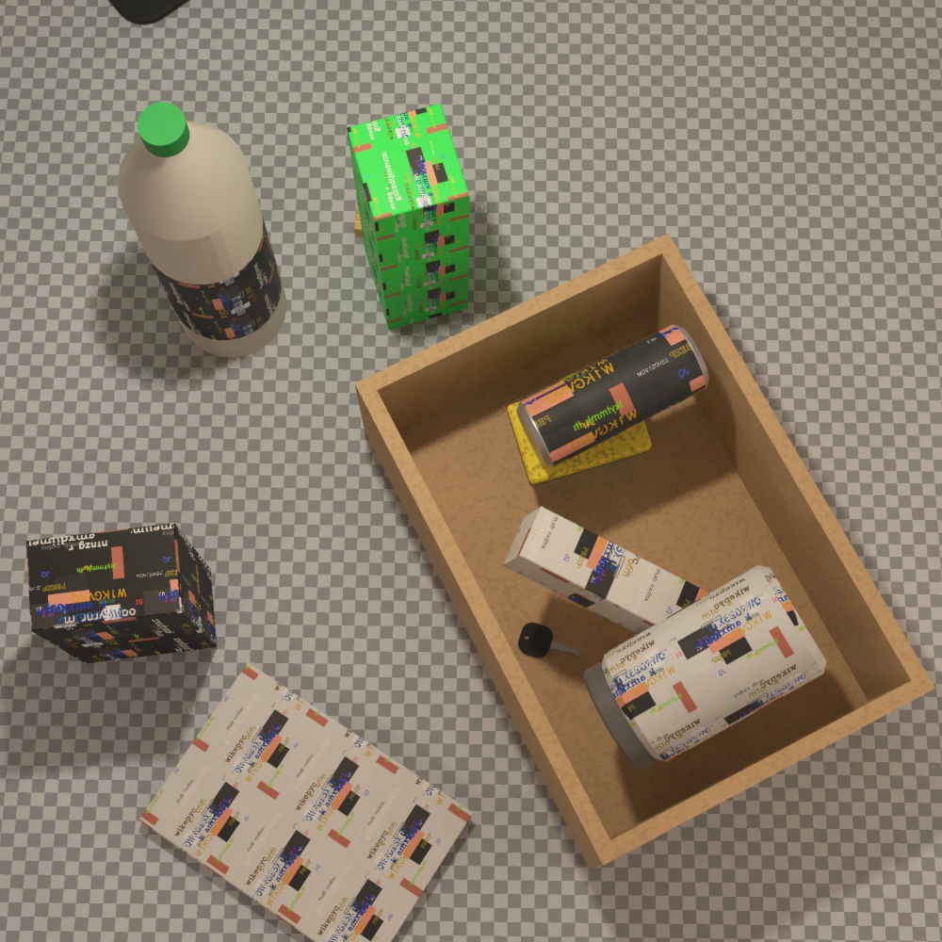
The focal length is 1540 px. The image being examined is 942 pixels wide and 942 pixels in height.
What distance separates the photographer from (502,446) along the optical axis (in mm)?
1223

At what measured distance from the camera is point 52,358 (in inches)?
48.94

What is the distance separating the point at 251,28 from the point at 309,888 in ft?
2.357

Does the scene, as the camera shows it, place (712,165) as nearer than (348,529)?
No

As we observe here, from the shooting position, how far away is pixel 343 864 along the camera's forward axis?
1127mm

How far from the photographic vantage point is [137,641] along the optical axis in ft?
3.664

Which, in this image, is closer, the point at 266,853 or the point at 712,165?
the point at 266,853

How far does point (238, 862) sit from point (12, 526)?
1.047ft

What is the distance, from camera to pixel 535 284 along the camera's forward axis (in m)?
1.262

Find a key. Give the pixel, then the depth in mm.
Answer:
[541, 641], 1178 mm

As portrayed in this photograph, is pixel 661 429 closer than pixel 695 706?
No

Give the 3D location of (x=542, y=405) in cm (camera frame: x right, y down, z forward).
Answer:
(5.1, -4.7, 109.5)

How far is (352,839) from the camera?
113.2 centimetres

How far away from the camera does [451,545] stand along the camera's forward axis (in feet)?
3.549

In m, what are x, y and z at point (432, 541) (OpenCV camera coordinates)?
(-0.027, 0.051, 1.107)

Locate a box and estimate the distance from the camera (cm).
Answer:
(121,593), 103.4 cm

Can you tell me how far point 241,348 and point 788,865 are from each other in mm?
580

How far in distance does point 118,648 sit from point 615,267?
46.3 cm

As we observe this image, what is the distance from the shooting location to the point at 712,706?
1.023 meters
